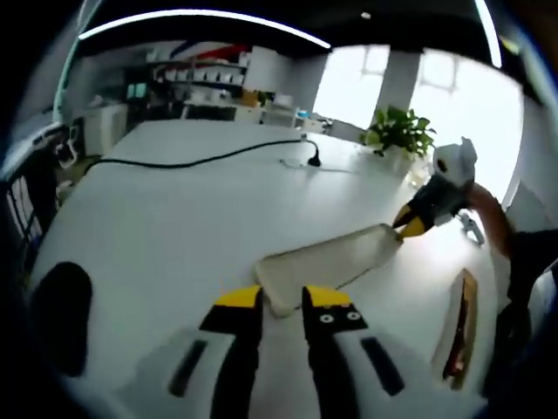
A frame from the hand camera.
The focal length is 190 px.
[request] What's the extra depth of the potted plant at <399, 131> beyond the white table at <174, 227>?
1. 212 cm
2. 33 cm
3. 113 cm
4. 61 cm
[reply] 4. 61 cm
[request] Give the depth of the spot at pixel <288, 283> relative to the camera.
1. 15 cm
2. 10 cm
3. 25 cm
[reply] 1. 15 cm
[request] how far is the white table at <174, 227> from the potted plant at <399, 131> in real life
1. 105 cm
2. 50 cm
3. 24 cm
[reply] 1. 105 cm
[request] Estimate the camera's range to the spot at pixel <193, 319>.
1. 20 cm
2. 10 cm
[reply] 2. 10 cm
